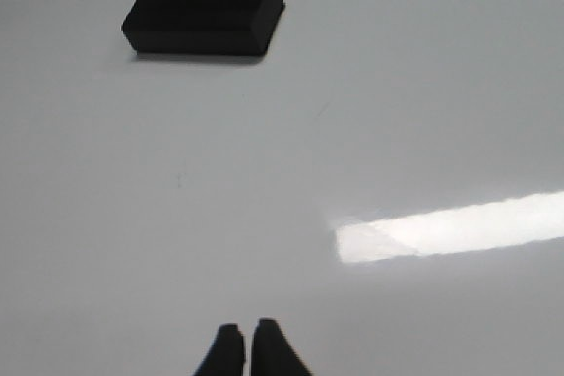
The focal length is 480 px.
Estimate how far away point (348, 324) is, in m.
0.267
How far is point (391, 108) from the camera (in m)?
0.316
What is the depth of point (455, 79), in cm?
30.8
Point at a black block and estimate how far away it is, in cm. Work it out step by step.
Location: (202, 24)
Edges: (121, 30), (275, 30)
Span in the image = 275 - 121 = 154 px
Real span ≈ 13.4 cm
Distance from the camera = focal length · real span / span in the image = 480 · 13.4 / 154 = 41.8 cm
